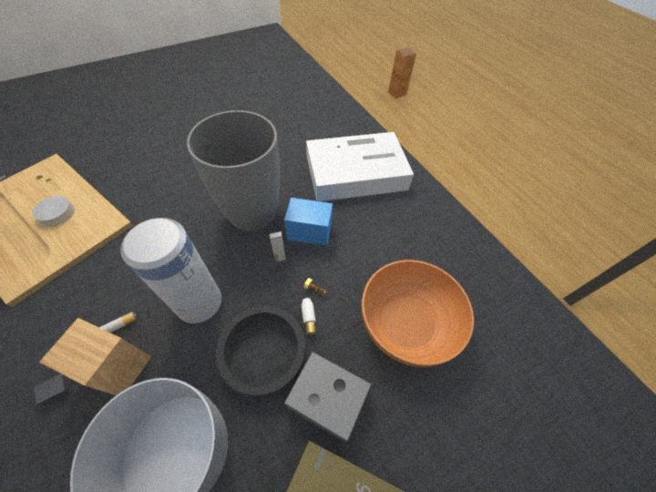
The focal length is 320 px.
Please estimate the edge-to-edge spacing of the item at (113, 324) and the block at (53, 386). approximately 3.9 cm
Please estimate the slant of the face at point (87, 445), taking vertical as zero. approximately 1 deg
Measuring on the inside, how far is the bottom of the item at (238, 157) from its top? approximately 12.9 cm
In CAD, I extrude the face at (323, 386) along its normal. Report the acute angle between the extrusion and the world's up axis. approximately 0 deg
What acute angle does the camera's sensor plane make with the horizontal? approximately 33 deg
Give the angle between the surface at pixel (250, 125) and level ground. approximately 89 deg
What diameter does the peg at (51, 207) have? approximately 4.3 cm
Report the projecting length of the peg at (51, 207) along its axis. approximately 1.3 cm
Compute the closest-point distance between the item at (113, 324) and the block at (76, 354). approximately 0.7 cm
